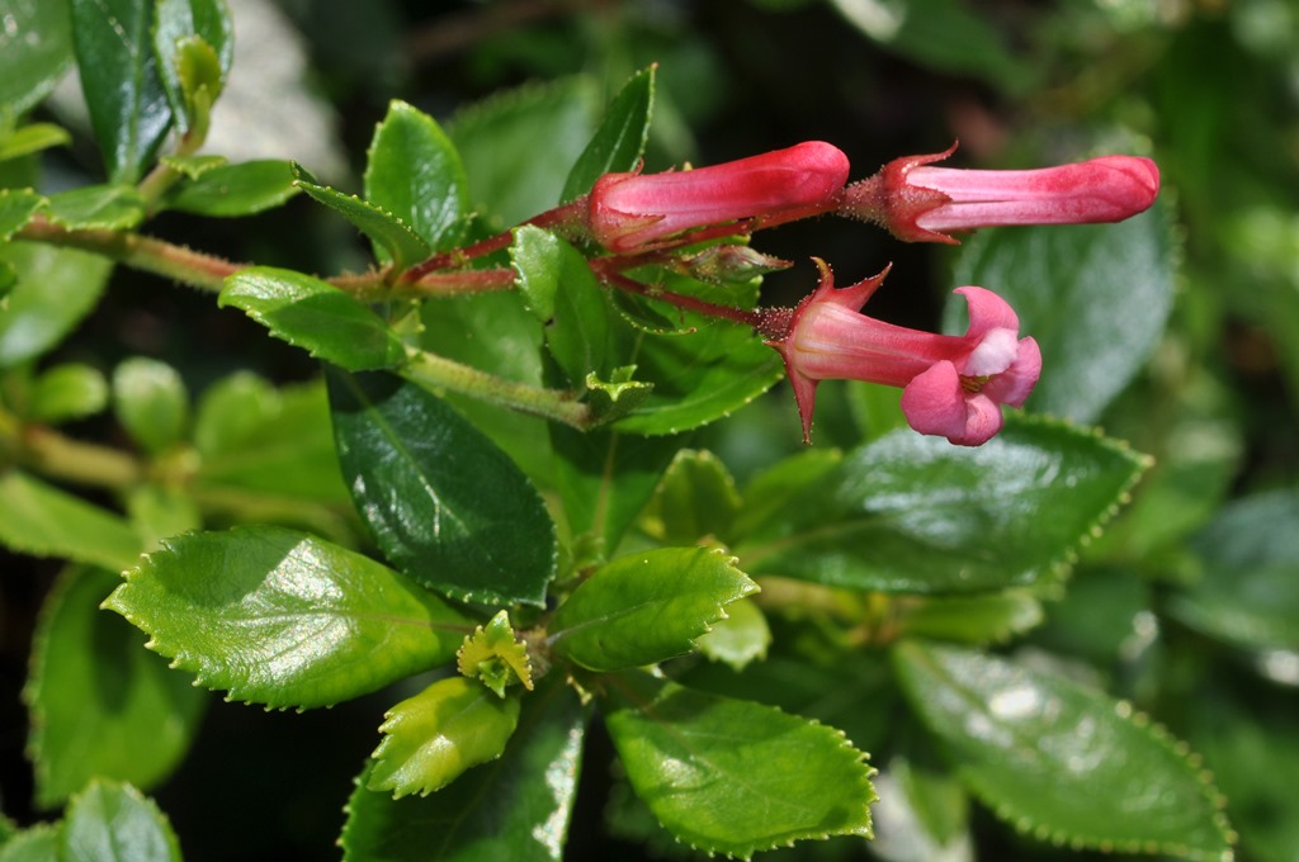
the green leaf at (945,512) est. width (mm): 10
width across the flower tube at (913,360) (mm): 8
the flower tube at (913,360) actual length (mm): 15
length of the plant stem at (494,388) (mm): 11
